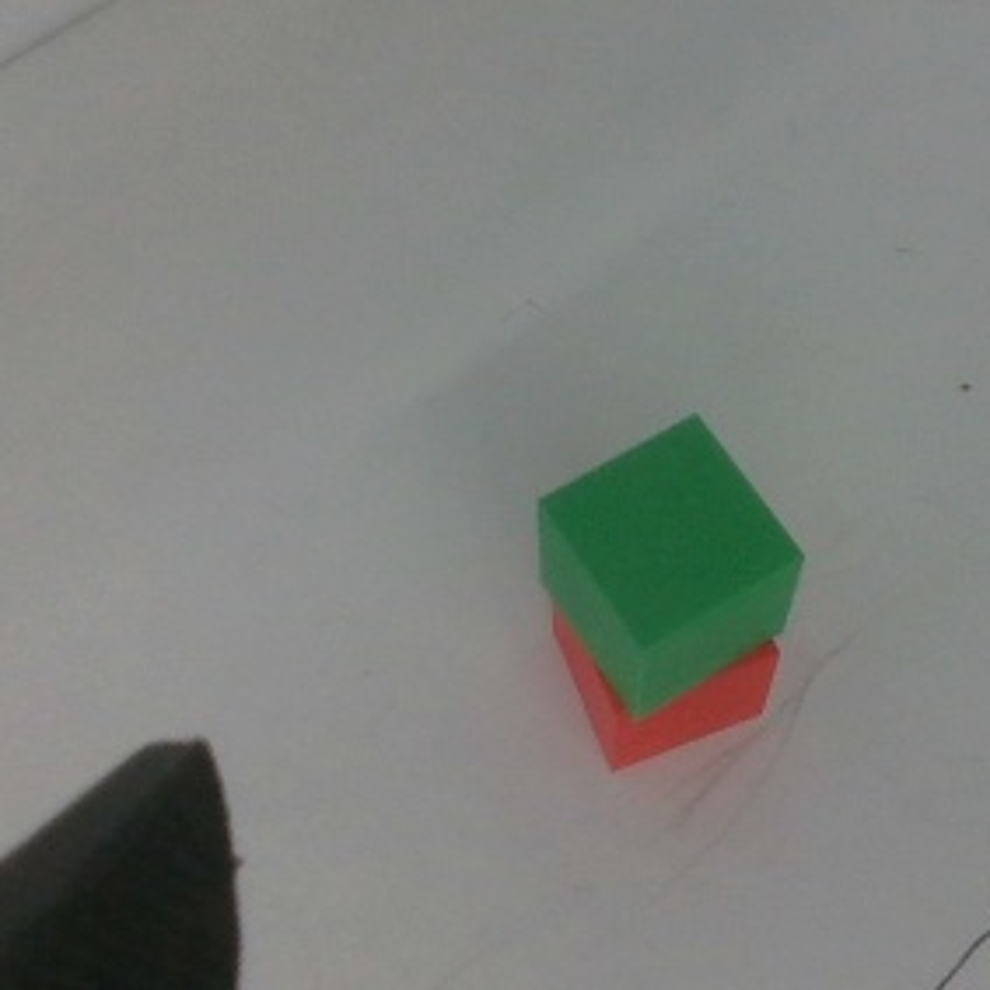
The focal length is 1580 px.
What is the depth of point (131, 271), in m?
0.58
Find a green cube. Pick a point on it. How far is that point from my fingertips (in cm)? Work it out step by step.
Where the fingertips would meet: pixel (723, 858), depth ≈ 11.9 cm
Green cube: pixel (666, 550), depth ≈ 41.2 cm
Forward = object depth − fingertip depth = 41.2 − 11.9 = 29.3 cm
Right of the fingertips ≈ -0.5 cm
Down from the fingertips ≈ -0.4 cm
Distance = √(forward² + right² + down²) = √(29.3² + (-0.5)² + (-0.4)²) = 29.3 cm
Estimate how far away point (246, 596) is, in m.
0.52
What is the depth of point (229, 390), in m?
0.56
